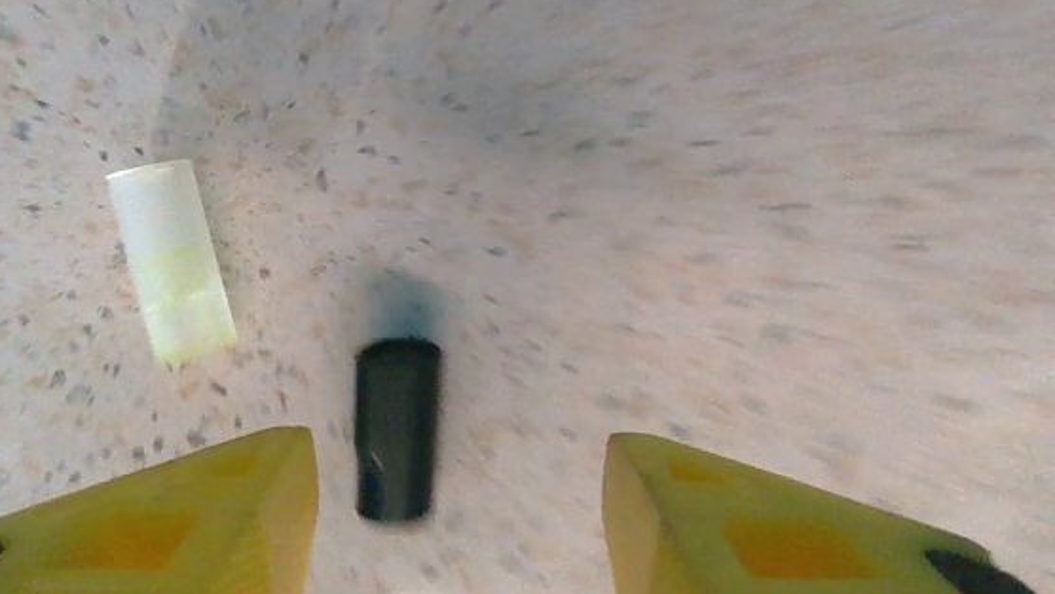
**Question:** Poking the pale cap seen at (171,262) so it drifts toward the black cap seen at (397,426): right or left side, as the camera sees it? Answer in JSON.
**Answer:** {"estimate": "left"}

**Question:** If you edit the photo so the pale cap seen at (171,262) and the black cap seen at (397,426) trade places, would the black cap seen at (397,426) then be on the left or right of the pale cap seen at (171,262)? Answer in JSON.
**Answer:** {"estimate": "left"}

